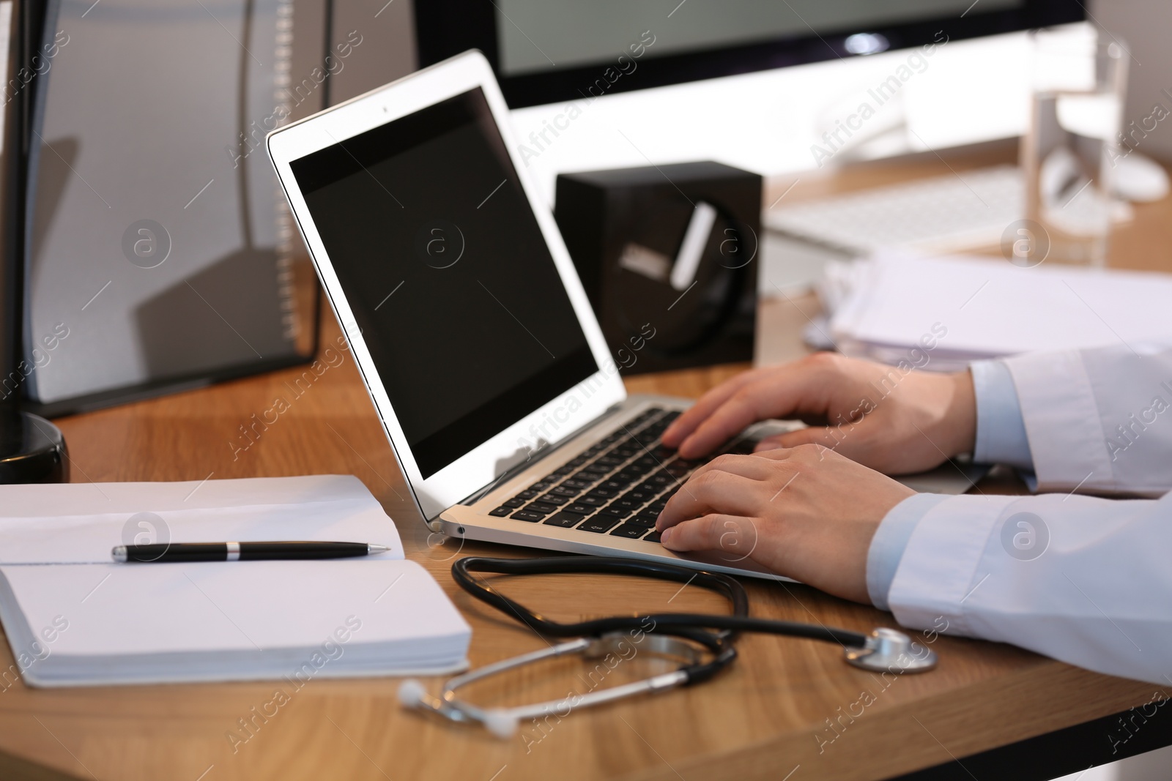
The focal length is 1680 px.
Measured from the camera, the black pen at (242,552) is 0.820 m away.
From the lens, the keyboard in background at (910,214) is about 1.435 m away.
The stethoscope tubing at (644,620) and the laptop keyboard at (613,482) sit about 0.172 m from each other.
